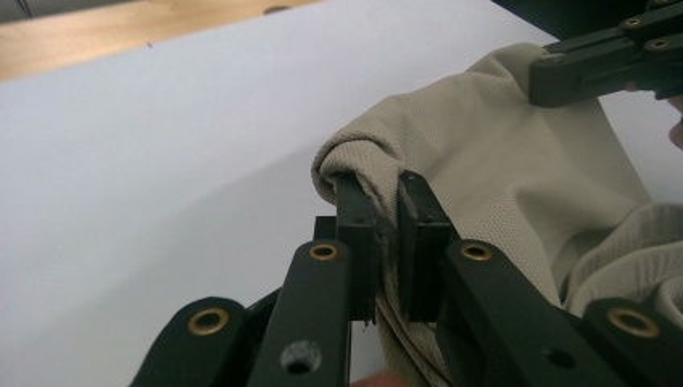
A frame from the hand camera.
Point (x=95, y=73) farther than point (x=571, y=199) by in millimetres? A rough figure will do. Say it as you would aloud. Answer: eighty-nine millimetres
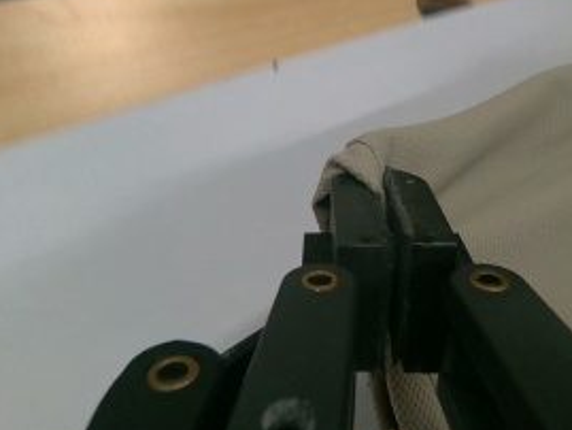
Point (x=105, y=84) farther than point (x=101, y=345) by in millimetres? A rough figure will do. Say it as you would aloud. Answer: seventy-three millimetres
